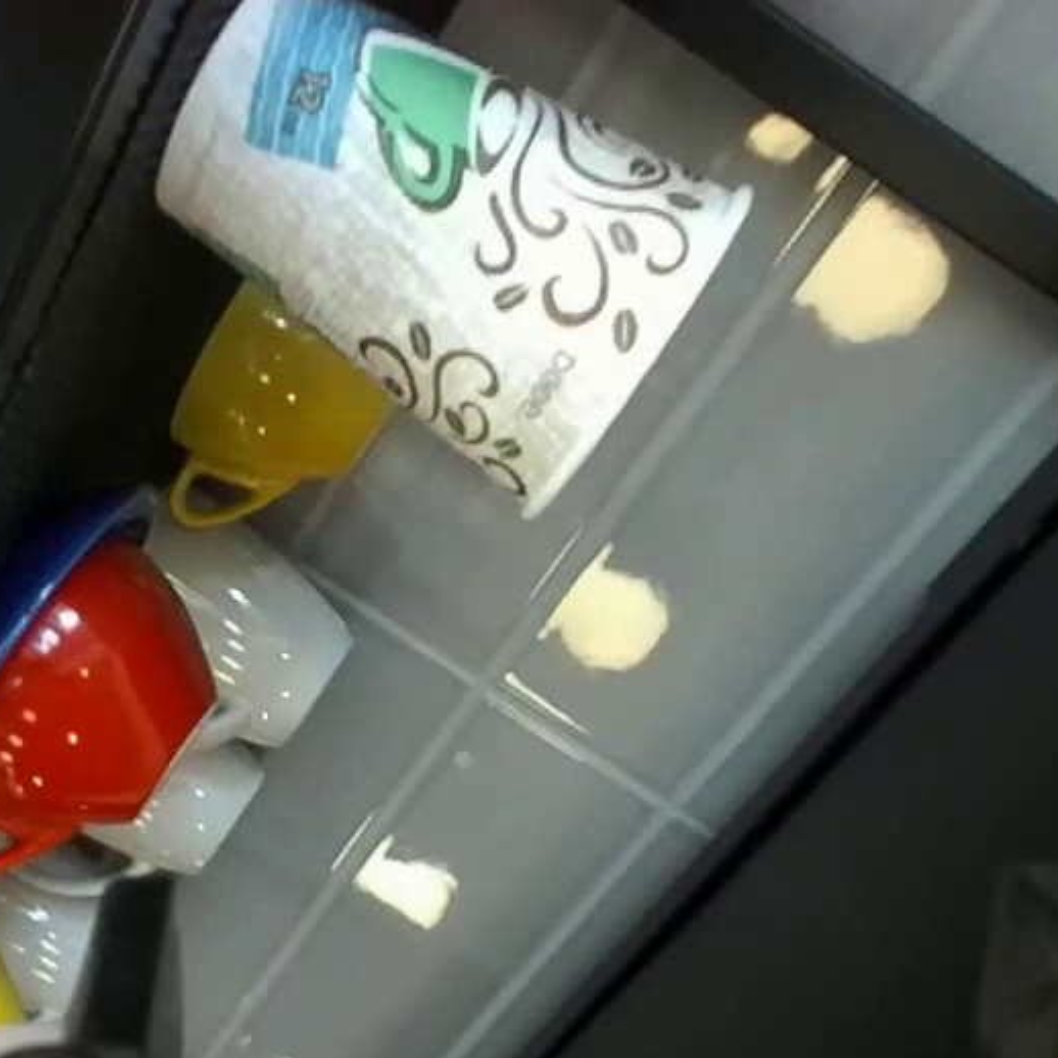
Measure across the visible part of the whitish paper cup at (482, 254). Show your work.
Actual size ≈ 11.3 cm
Edges: (198, 75), (652, 361)
Apparent size = √((652 - 198)² + (361 - 75)²) = 537 px
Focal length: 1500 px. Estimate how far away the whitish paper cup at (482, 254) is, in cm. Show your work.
Distance = focal length × actual size / apparent size = 1500 × 11.3 / 537 = 31.6 cm
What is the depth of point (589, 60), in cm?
55.2
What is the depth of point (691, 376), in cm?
60.1
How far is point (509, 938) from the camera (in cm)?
75.5
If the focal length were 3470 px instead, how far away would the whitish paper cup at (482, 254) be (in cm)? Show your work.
Distance = focal length × actual size / apparent size = 3470 × 11.3 / 537 = 73.0 cm
